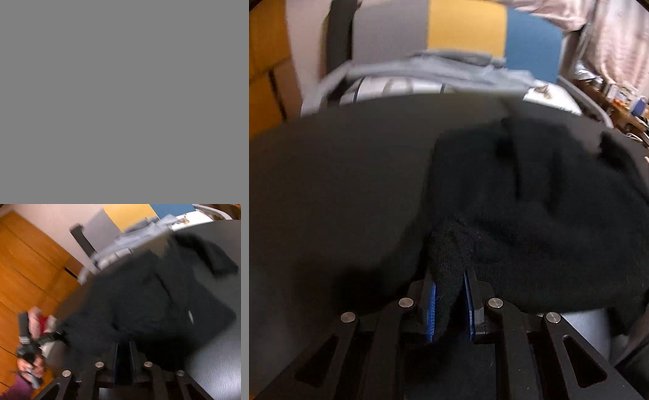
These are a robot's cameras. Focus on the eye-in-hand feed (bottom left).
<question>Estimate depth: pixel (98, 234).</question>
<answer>94.2 centimetres</answer>
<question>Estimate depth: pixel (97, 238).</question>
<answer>97.6 centimetres</answer>
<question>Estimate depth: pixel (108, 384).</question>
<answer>5.8 centimetres</answer>
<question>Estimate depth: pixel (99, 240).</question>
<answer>98.5 centimetres</answer>
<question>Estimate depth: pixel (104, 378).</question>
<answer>6.1 centimetres</answer>
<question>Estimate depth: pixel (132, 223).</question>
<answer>71.4 centimetres</answer>
